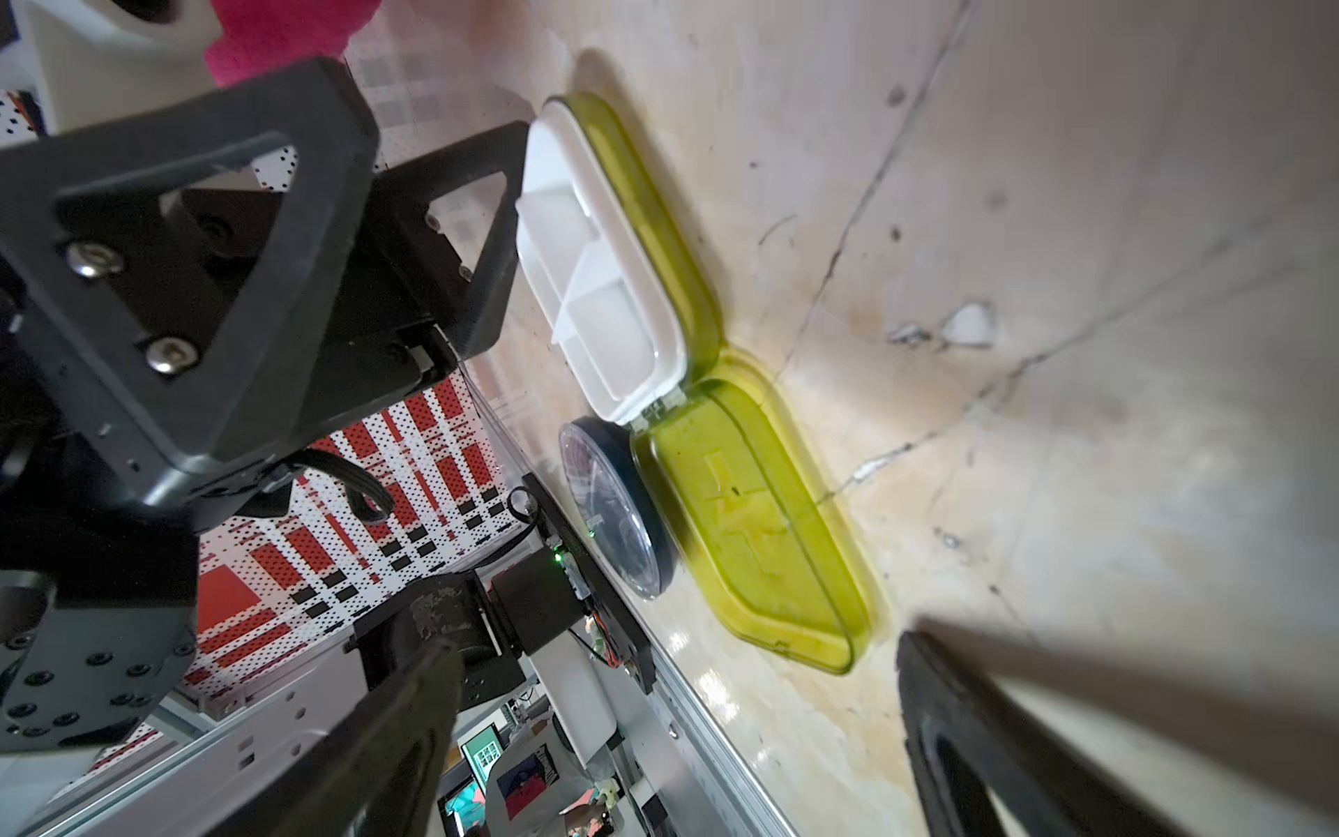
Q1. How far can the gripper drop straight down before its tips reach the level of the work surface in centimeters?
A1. 4.3

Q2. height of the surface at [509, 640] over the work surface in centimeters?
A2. 7.1

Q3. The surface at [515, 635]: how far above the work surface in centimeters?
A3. 6.6

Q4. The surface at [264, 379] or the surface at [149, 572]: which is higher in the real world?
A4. surface at [149, 572]

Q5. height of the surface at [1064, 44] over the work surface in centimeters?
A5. 0.0

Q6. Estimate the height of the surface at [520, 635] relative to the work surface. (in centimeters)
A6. 6.3

